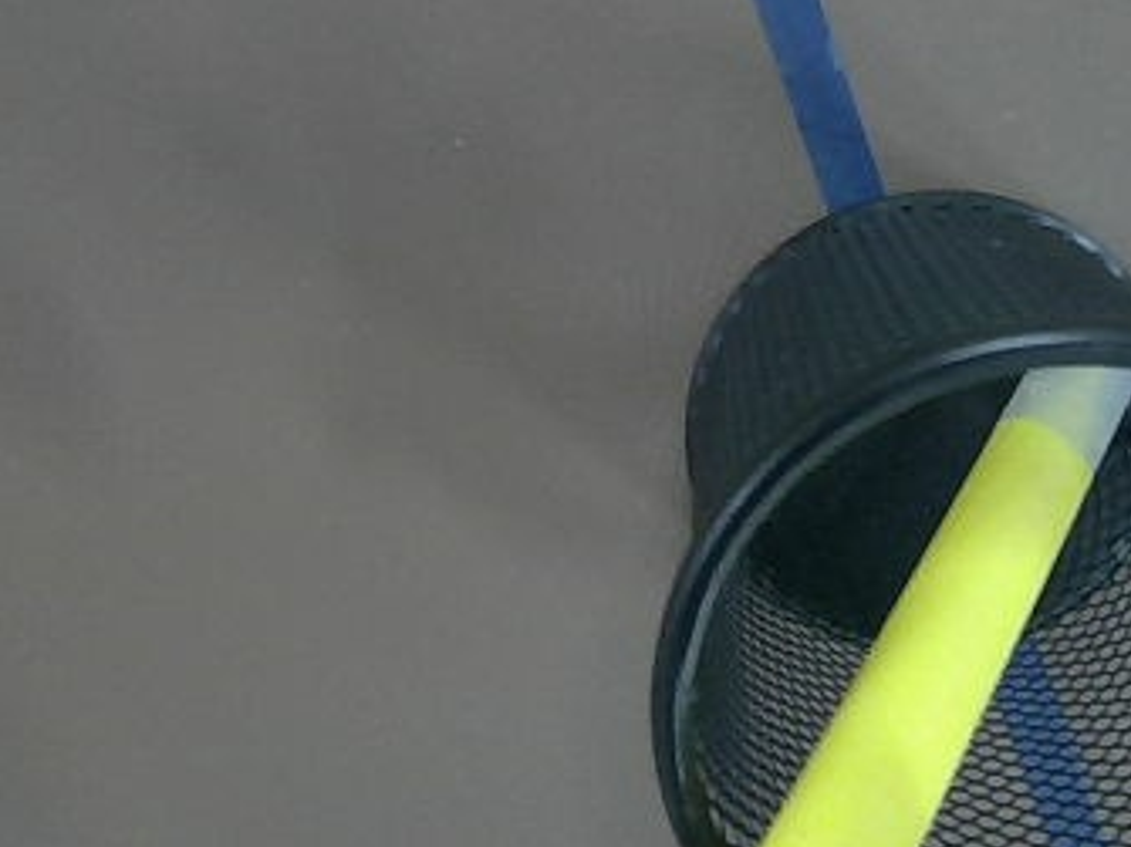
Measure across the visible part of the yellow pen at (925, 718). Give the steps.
Physical span ≈ 1.5 cm
Endpoints: (853, 682), (970, 741)
Span in pixels = √((970 − 853)² + (741 − 682)²) = 131 px
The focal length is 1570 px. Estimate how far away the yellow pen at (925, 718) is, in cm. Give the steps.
Distance from the camera = focal length × physical span / span in pixels = 1570 × 1.5 / 131 = 18.0 cm
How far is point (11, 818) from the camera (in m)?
0.284
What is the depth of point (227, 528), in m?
0.270
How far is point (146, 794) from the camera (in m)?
0.283
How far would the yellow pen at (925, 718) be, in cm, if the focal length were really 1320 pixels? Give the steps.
Distance from the camera = focal length × physical span / span in pixels = 1320 × 1.5 / 131 = 15.1 cm
